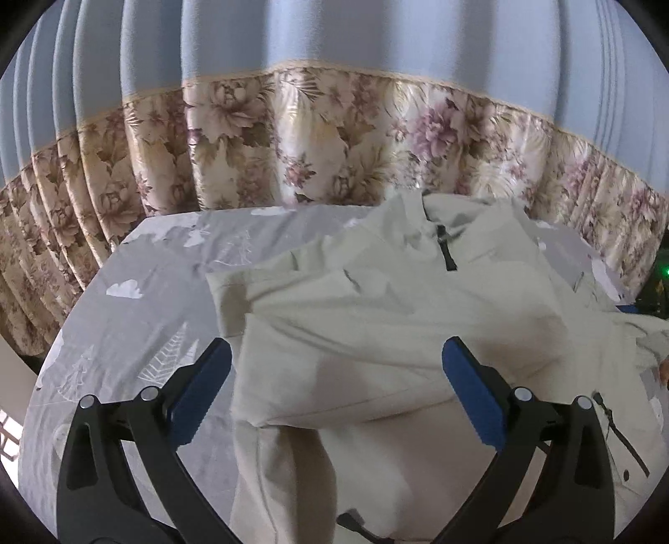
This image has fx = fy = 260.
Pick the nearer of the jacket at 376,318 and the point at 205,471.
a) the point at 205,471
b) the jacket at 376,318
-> a
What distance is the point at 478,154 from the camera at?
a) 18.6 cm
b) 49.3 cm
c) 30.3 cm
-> b
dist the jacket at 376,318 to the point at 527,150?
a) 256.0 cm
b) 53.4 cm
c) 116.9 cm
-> b
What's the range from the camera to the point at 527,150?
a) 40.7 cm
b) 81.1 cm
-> a
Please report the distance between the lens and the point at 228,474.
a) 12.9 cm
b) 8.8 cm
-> a
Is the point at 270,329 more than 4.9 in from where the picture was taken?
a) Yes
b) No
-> a
